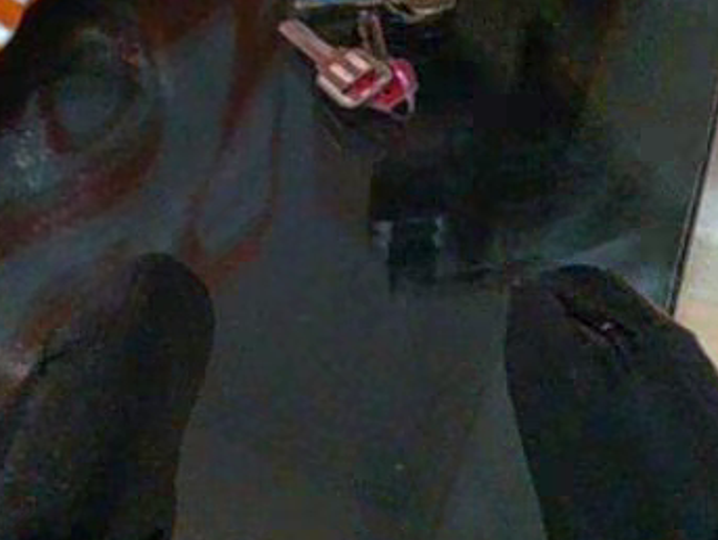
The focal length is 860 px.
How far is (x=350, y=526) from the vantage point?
20.7 centimetres

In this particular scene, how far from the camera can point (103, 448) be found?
0.218ft

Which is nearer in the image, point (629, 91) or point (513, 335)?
point (513, 335)

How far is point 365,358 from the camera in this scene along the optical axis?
224 mm

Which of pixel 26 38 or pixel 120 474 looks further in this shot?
pixel 26 38

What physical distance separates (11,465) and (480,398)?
0.555 feet

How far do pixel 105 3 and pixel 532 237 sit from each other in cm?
16.0

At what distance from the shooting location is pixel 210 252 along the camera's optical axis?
0.235 m

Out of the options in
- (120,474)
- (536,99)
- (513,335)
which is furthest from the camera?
(536,99)

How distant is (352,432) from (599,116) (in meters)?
0.126

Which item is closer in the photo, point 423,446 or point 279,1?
point 423,446

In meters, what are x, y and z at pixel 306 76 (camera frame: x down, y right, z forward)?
(-0.061, -0.017, 0.266)

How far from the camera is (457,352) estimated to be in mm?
227

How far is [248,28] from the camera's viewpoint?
275 mm

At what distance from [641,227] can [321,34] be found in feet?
0.381

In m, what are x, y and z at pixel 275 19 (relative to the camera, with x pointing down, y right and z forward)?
(-0.083, -0.028, 0.278)

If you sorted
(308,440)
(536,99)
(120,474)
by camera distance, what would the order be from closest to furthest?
(120,474)
(308,440)
(536,99)

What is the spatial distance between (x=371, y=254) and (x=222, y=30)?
3.74 inches

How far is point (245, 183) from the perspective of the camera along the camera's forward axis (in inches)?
9.70

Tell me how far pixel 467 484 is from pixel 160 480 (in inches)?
5.69

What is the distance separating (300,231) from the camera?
240 mm

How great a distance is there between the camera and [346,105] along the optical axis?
260 mm

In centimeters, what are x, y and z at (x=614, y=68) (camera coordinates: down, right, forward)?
(-6.4, 8.0, 27.4)
